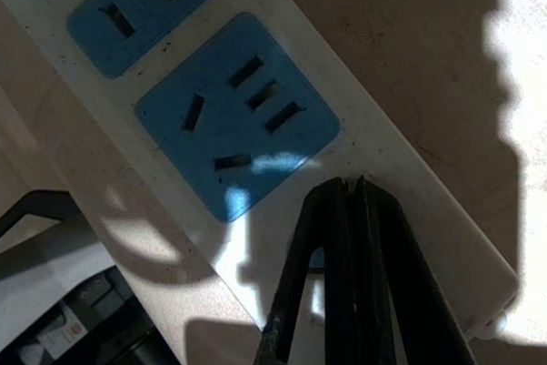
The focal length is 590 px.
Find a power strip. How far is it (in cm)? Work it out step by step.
Position in the image: (235, 112)
Opposite edges: (158, 197), (333, 53)
Apparent size = sqrt((333 - 158)^2 + (197 - 53)^2) = 227 px
True size ≈ 5.5 cm
Depth = focal length * true size / apparent size = 590 * 5.5 / 227 = 14.3 cm
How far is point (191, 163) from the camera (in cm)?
14.4
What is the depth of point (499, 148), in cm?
13.7
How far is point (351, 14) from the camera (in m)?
0.142
